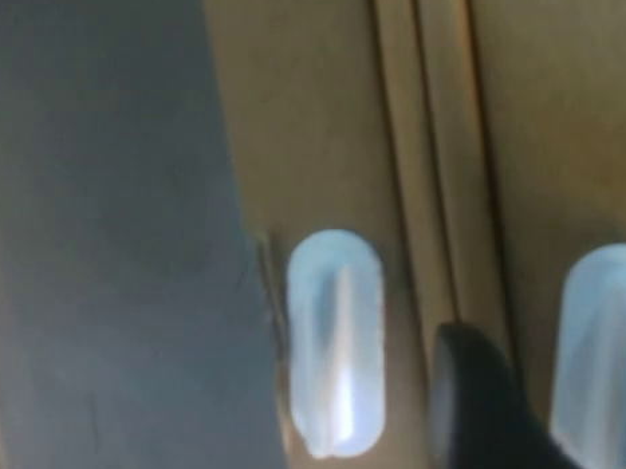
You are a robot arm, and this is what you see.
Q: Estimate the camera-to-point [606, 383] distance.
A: roughly 4.5 inches
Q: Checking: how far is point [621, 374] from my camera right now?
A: roughly 4.5 inches
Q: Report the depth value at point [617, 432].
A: roughly 4.6 inches
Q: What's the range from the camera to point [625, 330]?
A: roughly 4.5 inches
